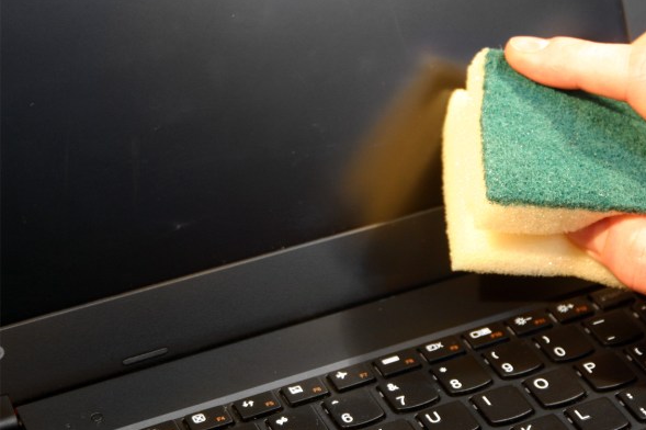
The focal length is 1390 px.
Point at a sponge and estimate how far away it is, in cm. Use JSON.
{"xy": [556, 174], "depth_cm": 40.1}
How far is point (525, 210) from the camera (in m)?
0.400
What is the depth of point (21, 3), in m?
0.392
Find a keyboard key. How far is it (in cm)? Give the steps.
Position in the image: (605, 371)
Endpoints: (576, 366), (635, 376)
Apparent size = √((635 - 576)² + (376 - 366)²) = 60 px
Real size ≈ 1.7 cm
Distance = focal length × real size / apparent size = 1390 × 1.7 / 60 = 39.4 cm
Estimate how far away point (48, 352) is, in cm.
40.6
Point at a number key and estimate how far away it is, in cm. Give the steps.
Position in the image: (513, 359)
Endpoints: (486, 359), (542, 362)
Apparent size = √((542 - 486)² + (362 - 359)²) = 56 px
Real size ≈ 1.6 cm
Distance = focal length × real size / apparent size = 1390 × 1.6 / 56 = 39.7 cm
